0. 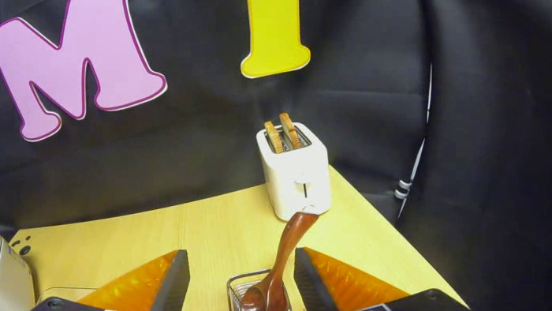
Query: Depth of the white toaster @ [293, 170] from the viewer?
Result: 0.467 m
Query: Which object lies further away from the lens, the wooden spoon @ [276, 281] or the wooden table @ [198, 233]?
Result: the wooden table
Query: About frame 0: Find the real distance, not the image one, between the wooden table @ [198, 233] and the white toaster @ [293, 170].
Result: 0.269 m
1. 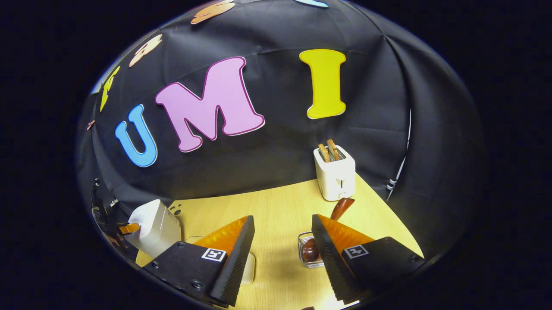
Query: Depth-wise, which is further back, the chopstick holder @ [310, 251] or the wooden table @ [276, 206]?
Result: the wooden table
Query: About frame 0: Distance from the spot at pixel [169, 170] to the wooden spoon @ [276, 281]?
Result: 0.412 m
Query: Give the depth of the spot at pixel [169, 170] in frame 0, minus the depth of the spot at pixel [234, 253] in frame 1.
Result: 0.494 m
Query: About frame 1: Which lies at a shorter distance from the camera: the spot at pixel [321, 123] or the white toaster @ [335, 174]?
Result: the white toaster @ [335, 174]
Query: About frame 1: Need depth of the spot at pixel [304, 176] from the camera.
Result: 0.642 m
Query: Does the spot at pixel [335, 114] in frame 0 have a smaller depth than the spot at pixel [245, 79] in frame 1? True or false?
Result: false
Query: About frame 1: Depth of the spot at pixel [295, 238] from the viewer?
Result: 0.363 m
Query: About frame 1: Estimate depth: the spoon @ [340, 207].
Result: 0.232 m
